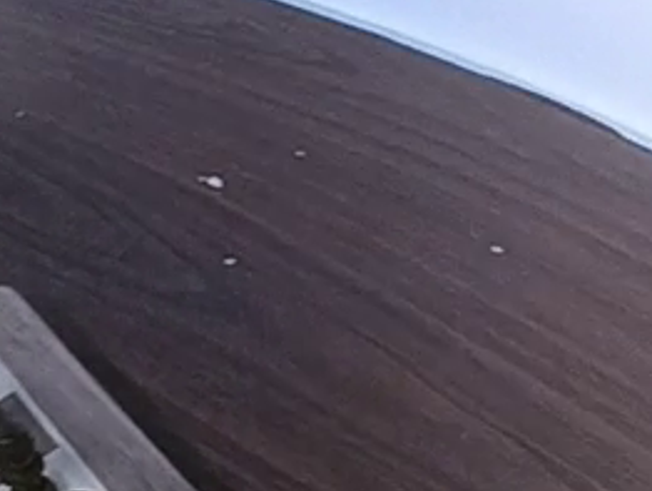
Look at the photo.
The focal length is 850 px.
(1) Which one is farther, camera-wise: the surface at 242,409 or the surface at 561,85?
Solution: The surface at 561,85.
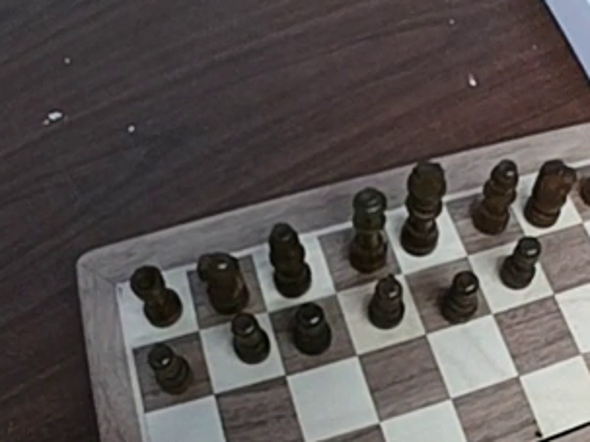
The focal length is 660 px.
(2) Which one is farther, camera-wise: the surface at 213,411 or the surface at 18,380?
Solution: The surface at 18,380.
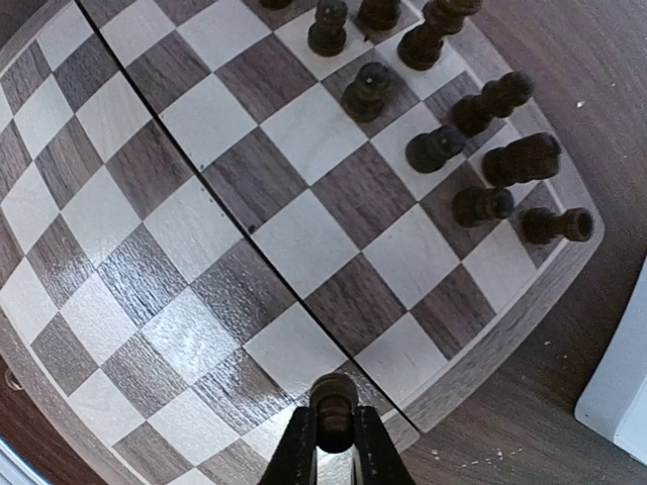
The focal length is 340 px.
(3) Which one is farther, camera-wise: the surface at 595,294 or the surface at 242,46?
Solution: The surface at 595,294.
